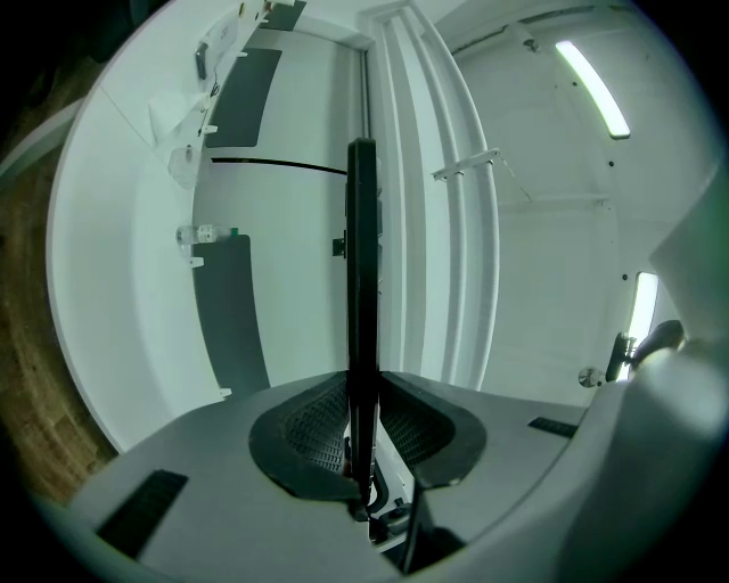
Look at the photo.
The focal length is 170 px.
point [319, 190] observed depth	109.8 cm
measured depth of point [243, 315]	68.7 cm
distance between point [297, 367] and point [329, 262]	80.6 cm
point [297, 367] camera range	115.9 cm
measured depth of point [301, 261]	110.1 cm
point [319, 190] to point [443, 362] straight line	155.7 cm
